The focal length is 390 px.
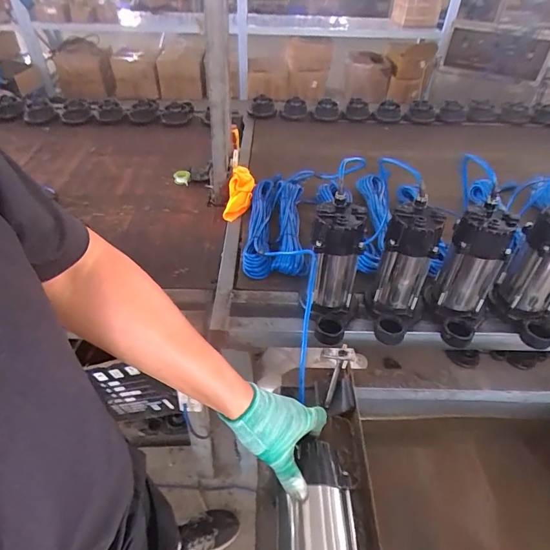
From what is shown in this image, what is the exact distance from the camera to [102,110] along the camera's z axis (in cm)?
145.8

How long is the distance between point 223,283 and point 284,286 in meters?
0.138

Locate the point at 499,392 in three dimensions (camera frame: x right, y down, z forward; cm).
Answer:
(40.4, 21.0, 70.2)

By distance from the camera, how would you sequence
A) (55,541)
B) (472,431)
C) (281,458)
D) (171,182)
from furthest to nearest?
1. (171,182)
2. (472,431)
3. (281,458)
4. (55,541)

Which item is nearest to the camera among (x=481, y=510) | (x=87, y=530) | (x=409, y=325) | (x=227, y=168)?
(x=87, y=530)

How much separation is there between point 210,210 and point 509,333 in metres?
0.772

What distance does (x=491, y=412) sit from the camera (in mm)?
732

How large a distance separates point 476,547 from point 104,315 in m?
0.683

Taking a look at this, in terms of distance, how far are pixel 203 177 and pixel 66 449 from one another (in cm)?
97.8

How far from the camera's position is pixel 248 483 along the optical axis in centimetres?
129.9

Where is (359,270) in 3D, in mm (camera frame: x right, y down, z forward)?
(195, -11, 903)

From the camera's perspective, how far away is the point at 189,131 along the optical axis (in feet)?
4.604

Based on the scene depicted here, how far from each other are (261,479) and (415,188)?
808 mm

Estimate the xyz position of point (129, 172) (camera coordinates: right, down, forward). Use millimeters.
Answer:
(-491, -345, 1318)

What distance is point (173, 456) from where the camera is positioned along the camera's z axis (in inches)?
52.53

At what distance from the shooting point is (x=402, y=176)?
104.8 cm

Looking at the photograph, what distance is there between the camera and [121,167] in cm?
133.9

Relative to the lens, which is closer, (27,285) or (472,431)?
(27,285)

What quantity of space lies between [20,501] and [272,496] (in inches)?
15.04

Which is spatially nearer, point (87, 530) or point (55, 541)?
point (55, 541)

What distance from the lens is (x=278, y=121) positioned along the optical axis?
1589 mm

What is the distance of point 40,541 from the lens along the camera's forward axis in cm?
27.1

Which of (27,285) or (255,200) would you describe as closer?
(27,285)
